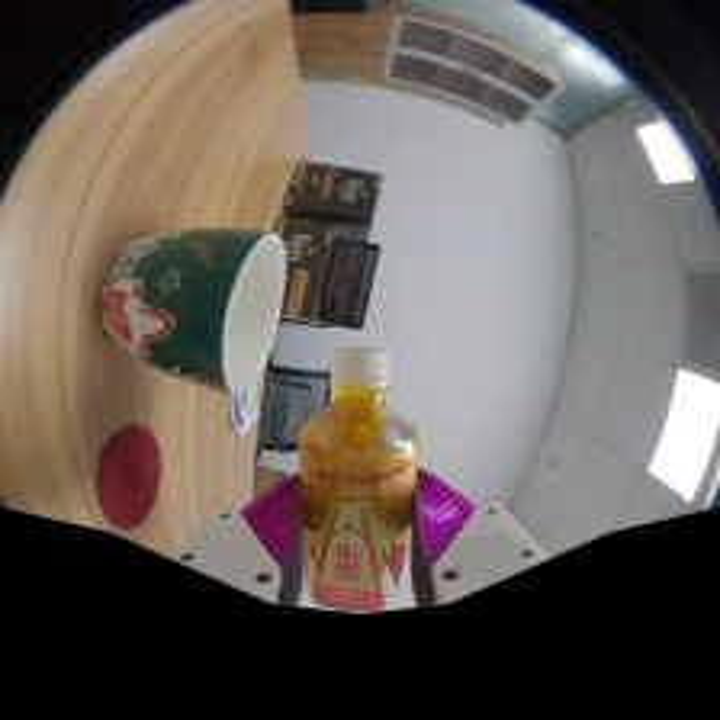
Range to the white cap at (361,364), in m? I'd say 0.111 metres.
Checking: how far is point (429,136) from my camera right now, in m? Maybe 1.491 metres.
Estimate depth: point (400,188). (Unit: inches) 61.5 inches or so.
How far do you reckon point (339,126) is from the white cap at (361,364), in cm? Roughly 209.2 centimetres in a straight line.
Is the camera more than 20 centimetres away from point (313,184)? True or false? true
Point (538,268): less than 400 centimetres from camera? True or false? true
